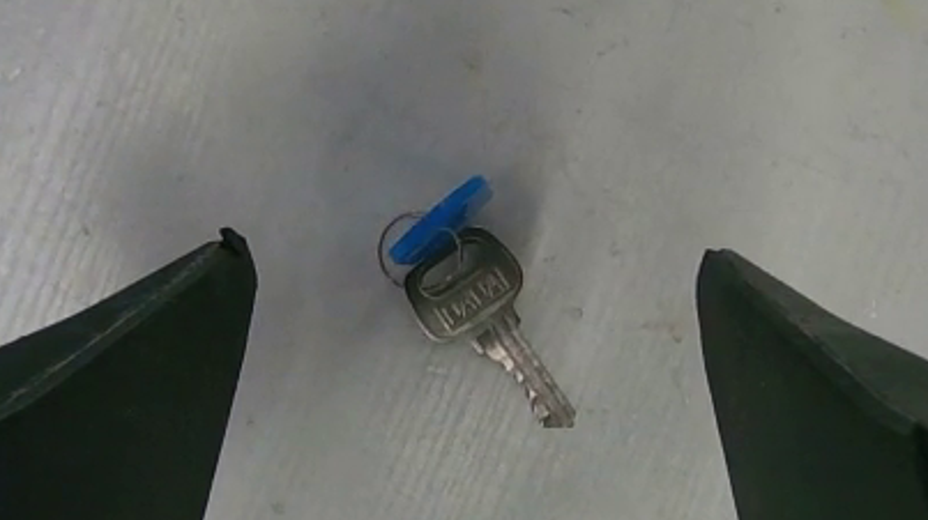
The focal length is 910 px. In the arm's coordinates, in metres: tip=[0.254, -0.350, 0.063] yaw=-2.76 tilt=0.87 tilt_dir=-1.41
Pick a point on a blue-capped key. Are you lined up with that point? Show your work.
Blue-capped key: pixel (436, 231)
Spot straight below the gripper: (426, 233)
Gap right in the image ≈ 0.002 m
Gap up in the image ≈ 0.000 m
Image right, in the arm's axes = (cos(yaw), sin(yaw)) = (cos(-2.76), sin(-2.76)) = (-0.928, -0.372)
Image up, in the arm's axes = (-sin(yaw), cos(yaw)) = (0.372, -0.928)
Move = gap right × image right + gap up × image up = 0.002 × (-0.928, -0.372) + 0.000 × (0.372, -0.928) = (-0.002, -0.001) m
Goal = tip + move = (0.254, -0.350) + (-0.002, -0.001) = (0.252, -0.351) m
Length of the move = √((-0.002)² + (-0.001)²) = 0.002 m
Lined up (within 0.02 m)? 0.002 < 0.02, so yes
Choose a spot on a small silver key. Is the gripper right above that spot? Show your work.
Small silver key: pixel (466, 288)
Spot straight below the gripper: (426, 233)
Gap right in the image ≈ 0.009 m
Gap up in the image ≈ -0.013 m
Image right, in the arm's axes = (cos(yaw), sin(yaw)) = (cos(-2.76), sin(-2.76)) = (-0.928, -0.372)
Image up, in the arm's axes = (-sin(yaw), cos(yaw)) = (0.372, -0.928)
Move = gap right × image right + gap up × image up = 0.009 × (-0.928, -0.372) + (-0.013) × (0.372, -0.928) = (-0.013, 0.009) m
Goal = tip + move = (0.254, -0.350) + (-0.013, 0.009) = (0.241, -0.341) m
Length of the move = √((-0.013)² + 0.009²) = 0.016 m
Lined up (within 0.02 m)? 0.016 < 0.02, so yes
